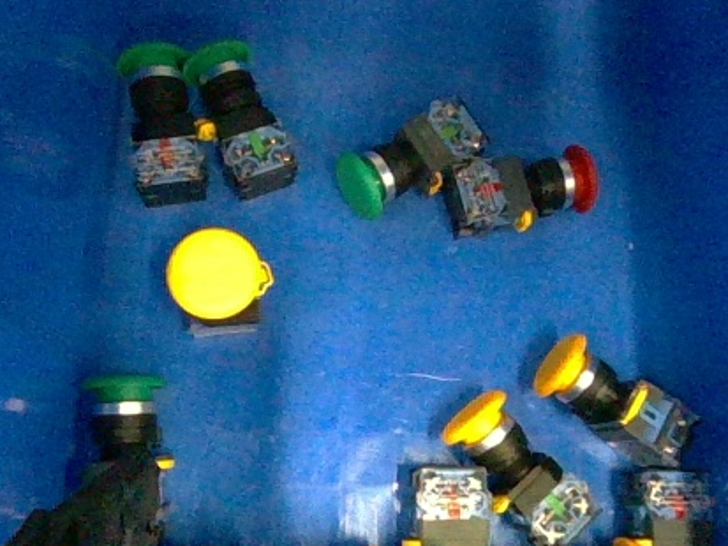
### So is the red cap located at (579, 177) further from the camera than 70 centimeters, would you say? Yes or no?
No

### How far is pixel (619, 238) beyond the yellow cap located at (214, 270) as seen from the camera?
Around 11.2 centimeters

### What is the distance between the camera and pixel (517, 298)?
Around 38.0 centimeters

